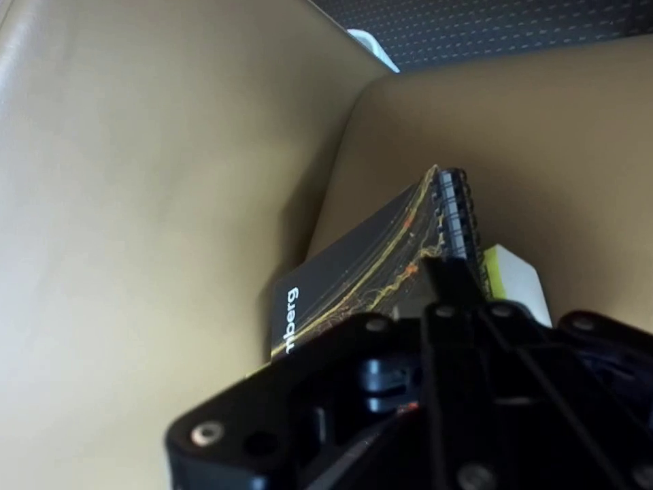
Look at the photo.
(1) Under 27 centimeters from the camera, the upright panel at 124,205?
Solution: no
(2) Pixel 381,365 further away than pixel 135,211?
Solution: no
(3) depth check: pixel 322,34 vs pixel 1,305, which is farther
Solution: pixel 322,34
(4) Which is closest to the camera between pixel 102,446 and pixel 500,158?
Solution: pixel 500,158
(5) In this picture, how far from the camera is pixel 571,159?
Solution: around 26.0 centimeters
(6) Measure the straight-line distance from the upright panel at 124,205 to pixel 571,159.
Solution: around 29.3 centimeters
